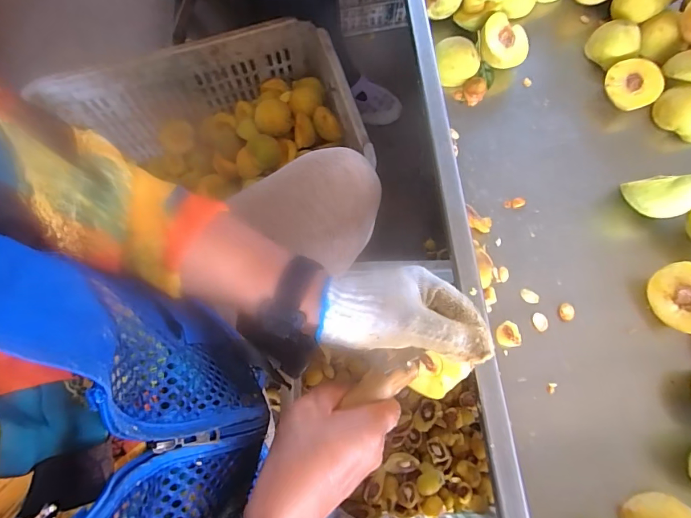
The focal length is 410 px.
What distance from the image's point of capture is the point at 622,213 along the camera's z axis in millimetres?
458

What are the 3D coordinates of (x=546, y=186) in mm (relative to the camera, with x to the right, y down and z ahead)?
(225, -81, 455)

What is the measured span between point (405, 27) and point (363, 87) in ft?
0.878

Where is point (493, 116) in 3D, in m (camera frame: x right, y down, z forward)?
(0.172, -0.167, 0.473)

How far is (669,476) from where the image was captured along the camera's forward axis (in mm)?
383

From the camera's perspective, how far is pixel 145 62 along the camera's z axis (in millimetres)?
702

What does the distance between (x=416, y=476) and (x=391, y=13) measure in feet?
3.341

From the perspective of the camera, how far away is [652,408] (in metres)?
0.395

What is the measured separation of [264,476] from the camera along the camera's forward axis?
0.241 m

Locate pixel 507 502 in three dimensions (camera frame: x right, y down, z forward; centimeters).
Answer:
(12.6, 18.9, 31.4)

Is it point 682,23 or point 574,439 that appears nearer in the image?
point 574,439

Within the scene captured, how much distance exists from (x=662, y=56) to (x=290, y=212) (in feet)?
1.597

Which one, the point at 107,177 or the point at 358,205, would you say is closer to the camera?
the point at 107,177

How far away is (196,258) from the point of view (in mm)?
296

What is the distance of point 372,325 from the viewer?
282mm

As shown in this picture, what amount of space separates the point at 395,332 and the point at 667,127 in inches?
17.28

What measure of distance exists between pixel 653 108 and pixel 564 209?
0.562 feet

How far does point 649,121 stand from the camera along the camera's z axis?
0.483 m

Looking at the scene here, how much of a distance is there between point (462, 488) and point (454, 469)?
25mm

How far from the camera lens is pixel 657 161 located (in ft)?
1.581

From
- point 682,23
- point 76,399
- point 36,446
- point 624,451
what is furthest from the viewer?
point 682,23

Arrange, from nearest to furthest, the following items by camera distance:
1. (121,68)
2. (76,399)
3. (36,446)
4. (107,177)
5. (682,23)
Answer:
(36,446), (76,399), (107,177), (682,23), (121,68)
